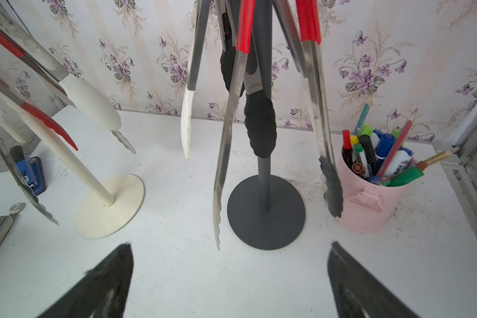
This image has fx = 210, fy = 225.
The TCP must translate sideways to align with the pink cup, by 0.20 m to the right.
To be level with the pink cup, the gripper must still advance 0.16 m.
